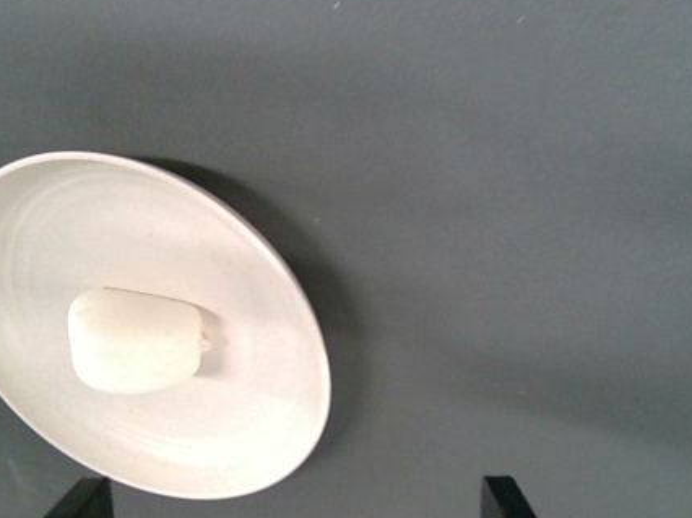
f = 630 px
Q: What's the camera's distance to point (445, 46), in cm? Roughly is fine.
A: 23 cm.
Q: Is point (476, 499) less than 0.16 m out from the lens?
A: No.
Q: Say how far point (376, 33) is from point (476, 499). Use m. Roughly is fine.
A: 0.24 m.
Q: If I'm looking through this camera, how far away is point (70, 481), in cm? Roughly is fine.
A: 41 cm.
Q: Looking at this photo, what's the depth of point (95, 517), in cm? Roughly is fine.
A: 14 cm.
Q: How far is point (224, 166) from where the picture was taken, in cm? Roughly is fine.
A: 27 cm.
